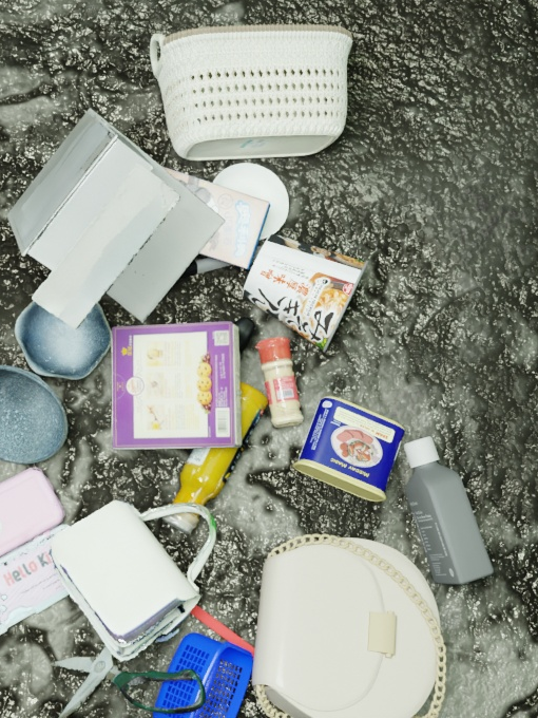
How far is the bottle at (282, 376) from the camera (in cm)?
118.9
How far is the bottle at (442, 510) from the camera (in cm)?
117.0
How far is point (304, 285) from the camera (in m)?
1.127
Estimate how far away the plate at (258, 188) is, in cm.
124.0
